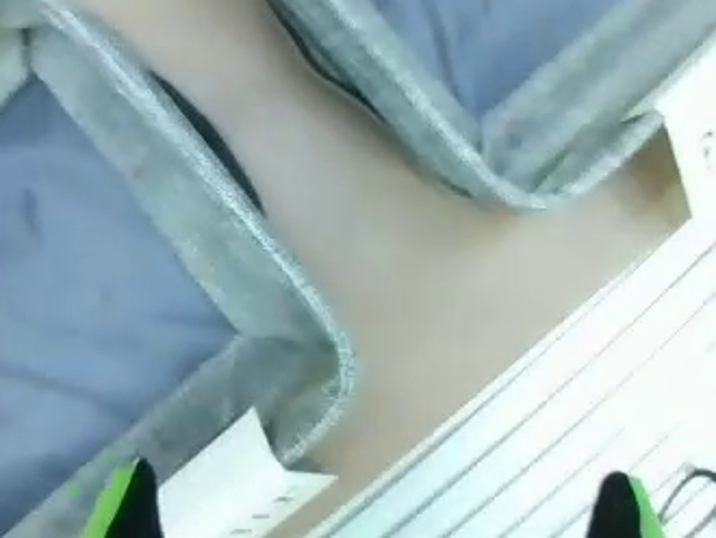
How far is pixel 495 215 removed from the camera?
1.262 feet

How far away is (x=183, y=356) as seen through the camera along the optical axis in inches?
14.59

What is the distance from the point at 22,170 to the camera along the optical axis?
1.159 feet

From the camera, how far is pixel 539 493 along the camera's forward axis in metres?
0.554

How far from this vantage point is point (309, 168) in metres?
0.374

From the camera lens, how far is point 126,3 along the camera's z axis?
14.03 inches

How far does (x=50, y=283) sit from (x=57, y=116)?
0.081 metres

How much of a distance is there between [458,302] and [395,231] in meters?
0.048

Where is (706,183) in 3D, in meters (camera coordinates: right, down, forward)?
(0.158, -0.040, 0.334)

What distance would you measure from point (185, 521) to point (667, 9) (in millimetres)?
337

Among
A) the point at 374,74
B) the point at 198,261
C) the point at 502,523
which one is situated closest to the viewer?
the point at 374,74

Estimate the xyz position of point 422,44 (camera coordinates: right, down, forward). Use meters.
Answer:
(0.031, -0.107, 0.365)

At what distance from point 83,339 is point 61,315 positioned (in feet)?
0.052

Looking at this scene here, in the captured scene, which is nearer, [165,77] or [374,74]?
[374,74]

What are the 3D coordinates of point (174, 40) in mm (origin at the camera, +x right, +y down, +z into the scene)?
(-87, -110, 361)

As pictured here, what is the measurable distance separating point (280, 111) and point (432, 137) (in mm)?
103

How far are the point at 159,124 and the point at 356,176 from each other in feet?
0.418

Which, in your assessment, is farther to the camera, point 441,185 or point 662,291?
point 662,291

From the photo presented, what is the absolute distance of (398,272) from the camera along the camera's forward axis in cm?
38.3

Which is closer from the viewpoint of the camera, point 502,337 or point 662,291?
point 502,337

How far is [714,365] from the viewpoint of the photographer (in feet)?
1.844

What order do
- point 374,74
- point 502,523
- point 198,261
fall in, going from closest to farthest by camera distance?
1. point 374,74
2. point 198,261
3. point 502,523

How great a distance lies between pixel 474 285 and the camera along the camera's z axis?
0.388 meters
